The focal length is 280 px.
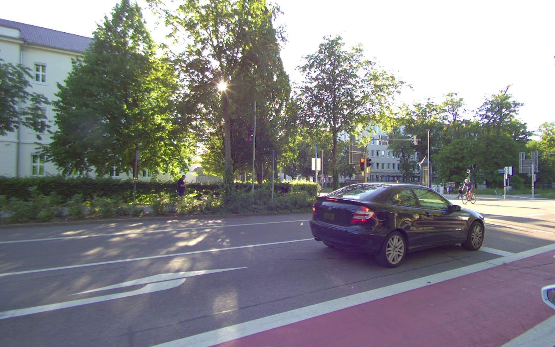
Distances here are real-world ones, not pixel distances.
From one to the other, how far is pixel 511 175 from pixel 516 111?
1117 centimetres

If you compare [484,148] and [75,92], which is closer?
[75,92]

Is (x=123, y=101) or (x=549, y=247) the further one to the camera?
(x=123, y=101)

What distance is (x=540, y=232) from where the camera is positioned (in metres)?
8.34

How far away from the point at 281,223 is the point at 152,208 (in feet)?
18.8

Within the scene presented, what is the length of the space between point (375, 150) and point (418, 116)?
47.7ft

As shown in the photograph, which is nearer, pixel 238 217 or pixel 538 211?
pixel 238 217

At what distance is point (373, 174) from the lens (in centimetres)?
7658

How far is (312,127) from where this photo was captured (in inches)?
694

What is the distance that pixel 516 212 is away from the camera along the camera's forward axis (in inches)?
522

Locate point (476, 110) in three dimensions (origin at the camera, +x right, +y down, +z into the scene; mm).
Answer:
(33591, -10757, 48647)

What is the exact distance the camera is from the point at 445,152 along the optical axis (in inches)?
1906

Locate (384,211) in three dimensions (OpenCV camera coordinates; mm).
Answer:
(1683, 558, 4578)

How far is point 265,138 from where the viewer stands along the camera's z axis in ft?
72.1

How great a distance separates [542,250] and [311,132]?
13.1 meters

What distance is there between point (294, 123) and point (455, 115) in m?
48.9

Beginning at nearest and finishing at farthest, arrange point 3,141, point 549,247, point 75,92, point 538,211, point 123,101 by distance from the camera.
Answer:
point 549,247
point 538,211
point 75,92
point 123,101
point 3,141

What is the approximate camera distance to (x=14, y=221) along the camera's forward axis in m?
9.25

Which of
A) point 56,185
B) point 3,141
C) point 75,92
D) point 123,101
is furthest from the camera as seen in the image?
point 3,141

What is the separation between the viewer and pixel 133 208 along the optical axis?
1141 cm

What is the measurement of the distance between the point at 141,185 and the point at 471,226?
16238 mm

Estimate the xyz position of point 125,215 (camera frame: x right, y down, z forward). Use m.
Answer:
(-6.03, 1.51, 11.16)

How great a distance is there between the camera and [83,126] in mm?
17064
